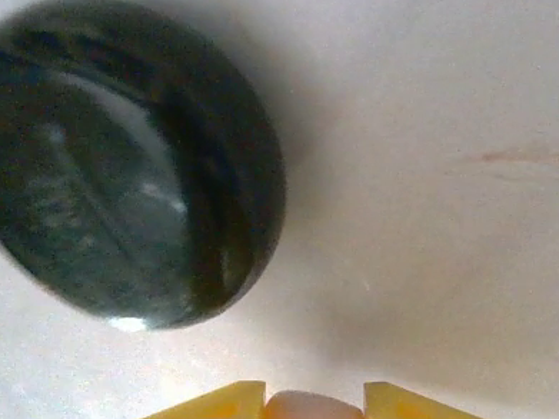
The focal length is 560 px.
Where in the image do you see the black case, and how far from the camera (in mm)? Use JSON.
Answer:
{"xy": [119, 158], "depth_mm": 67}

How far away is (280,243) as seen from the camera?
92 mm

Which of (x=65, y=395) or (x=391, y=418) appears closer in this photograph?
(x=391, y=418)

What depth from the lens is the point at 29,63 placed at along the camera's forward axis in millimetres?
68

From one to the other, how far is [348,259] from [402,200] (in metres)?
0.014

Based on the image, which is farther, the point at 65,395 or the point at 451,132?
the point at 65,395

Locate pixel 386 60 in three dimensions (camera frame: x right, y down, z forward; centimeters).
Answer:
(1.4, -1.9, 7.0)

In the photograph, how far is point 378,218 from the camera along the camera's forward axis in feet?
0.271

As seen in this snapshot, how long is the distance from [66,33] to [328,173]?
0.038 meters

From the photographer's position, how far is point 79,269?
79 mm

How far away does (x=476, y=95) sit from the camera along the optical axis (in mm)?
68

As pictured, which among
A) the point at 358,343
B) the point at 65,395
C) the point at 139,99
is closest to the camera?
the point at 139,99

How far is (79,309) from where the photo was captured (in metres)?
0.087

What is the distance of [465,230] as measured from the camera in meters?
0.078

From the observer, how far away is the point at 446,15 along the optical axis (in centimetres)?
6.5

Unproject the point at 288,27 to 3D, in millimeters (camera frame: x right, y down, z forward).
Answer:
(1, -23, 73)

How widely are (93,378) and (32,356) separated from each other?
0.058 feet
